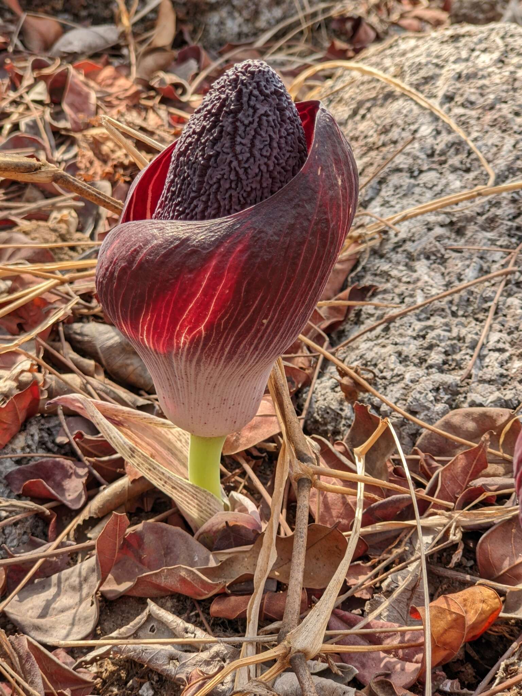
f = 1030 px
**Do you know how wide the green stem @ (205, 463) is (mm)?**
12mm

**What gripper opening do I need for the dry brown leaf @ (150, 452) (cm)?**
2.1cm

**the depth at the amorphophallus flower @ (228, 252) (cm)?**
30.0cm

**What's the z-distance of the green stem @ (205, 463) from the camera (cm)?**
37.8cm

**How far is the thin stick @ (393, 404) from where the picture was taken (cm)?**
42.9cm

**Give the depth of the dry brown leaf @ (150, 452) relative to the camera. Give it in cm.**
39.4cm

